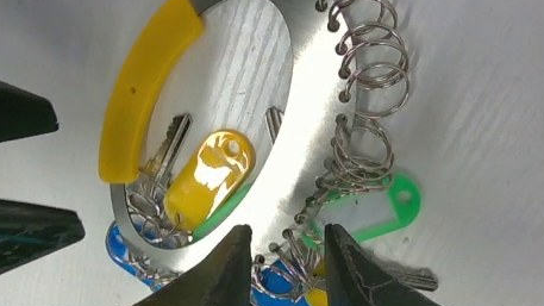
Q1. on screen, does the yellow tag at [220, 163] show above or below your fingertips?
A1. In the picture, the yellow tag at [220, 163] is above the fingertips.

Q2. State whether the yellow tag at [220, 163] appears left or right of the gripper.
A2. left

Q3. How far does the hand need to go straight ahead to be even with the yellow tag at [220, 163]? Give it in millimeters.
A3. Estimated 41 millimetres.

